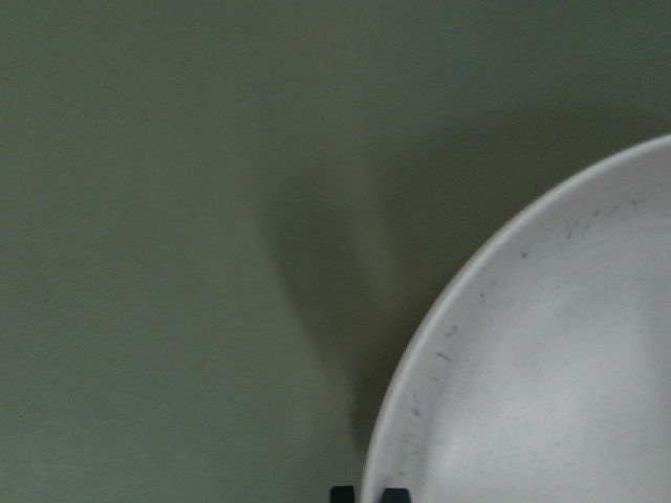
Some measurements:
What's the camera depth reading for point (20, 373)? 15.5 centimetres.
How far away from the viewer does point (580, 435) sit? 16.7 centimetres.
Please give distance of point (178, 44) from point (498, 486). 17.5 centimetres.
